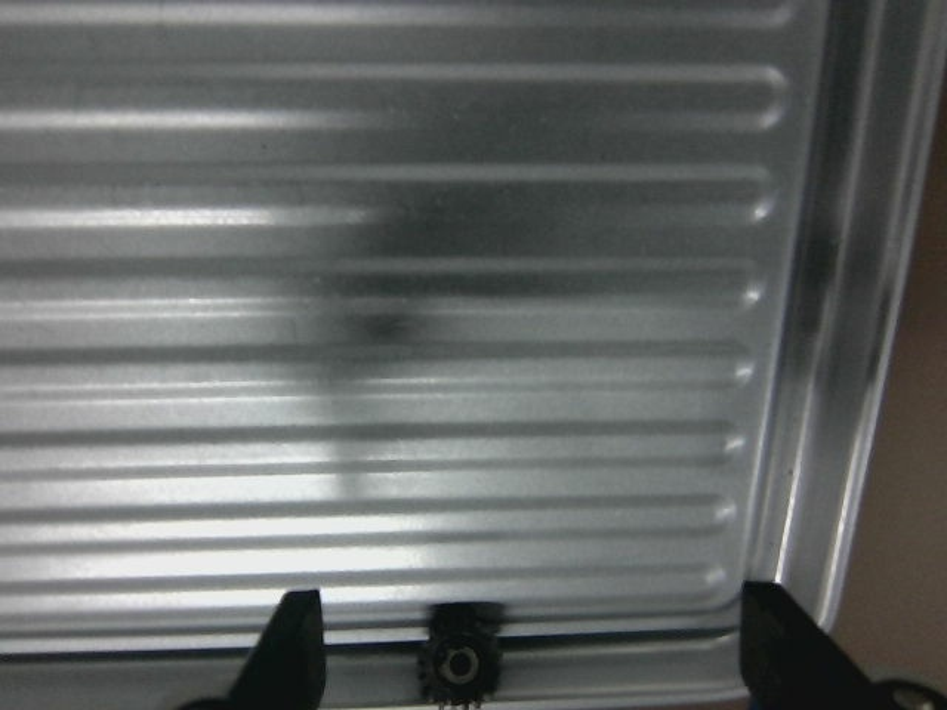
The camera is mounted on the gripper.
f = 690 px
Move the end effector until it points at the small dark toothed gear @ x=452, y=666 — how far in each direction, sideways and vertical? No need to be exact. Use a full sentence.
To aim the arm at the small dark toothed gear @ x=452, y=666, jog it 1 in left and 1 in down.
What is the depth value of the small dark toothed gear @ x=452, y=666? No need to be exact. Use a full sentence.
As far as I can tell, the small dark toothed gear @ x=452, y=666 is 7 in from the camera.
